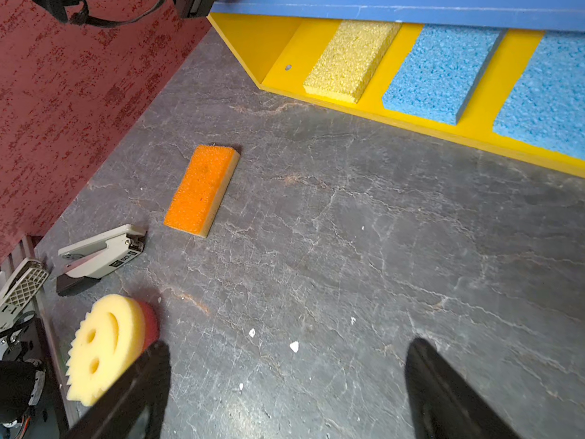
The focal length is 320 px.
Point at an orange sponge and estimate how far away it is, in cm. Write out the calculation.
Position in the image: (204, 184)
Opposite edges: (184, 231), (219, 146)
Span in the image = √((219 − 184)² + (231 − 146)²) = 92 px
Actual span ≈ 11.5 cm
Depth = focal length × actual span / span in the image = 320 × 11.5 / 92 = 40.0 cm
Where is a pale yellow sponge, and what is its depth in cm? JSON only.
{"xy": [118, 329], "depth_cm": 35.0}
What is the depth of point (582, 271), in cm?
22.3
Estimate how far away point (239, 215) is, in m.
0.393
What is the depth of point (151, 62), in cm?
67.0
